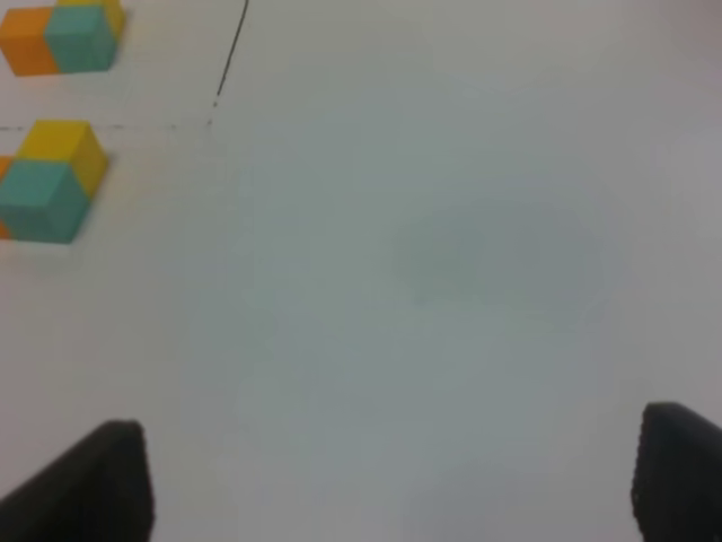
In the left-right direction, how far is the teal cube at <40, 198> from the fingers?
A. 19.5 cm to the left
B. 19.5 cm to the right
A
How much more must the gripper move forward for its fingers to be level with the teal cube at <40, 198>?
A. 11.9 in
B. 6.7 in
A
